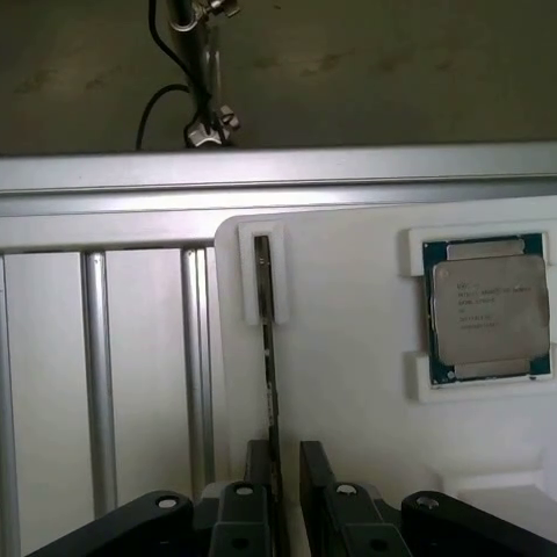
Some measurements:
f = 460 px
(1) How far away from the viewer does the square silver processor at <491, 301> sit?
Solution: Approximately 16.2 centimetres.
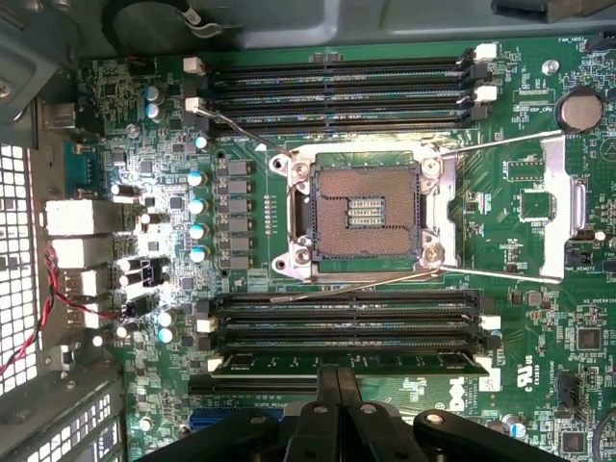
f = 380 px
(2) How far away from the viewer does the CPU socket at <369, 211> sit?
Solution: Approximately 21.0 centimetres.
